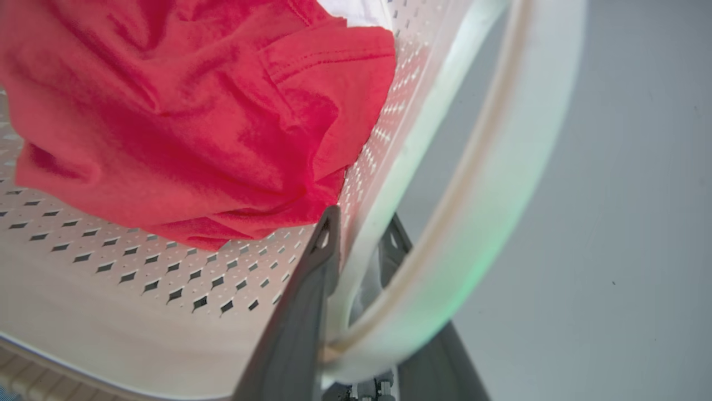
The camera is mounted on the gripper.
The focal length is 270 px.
Point (575, 230) lies at roughly 14.8 in from the camera.
The range from the camera to point (460, 130) is 13.4 in.
Taking depth into account, point (606, 34) and point (575, 230) are 10.0 in apart.
Measured point to point, point (625, 42) and point (486, 292) are 14.6 in apart.
Point (599, 184) has a depth from the camera of 14.3 in.
Point (625, 42) has a depth from the camera of 13.0 in.
distance from point (460, 130) to point (599, 184) is roughly 8.4 in
In this image, the depth of point (573, 174) is roughly 14.3 in.
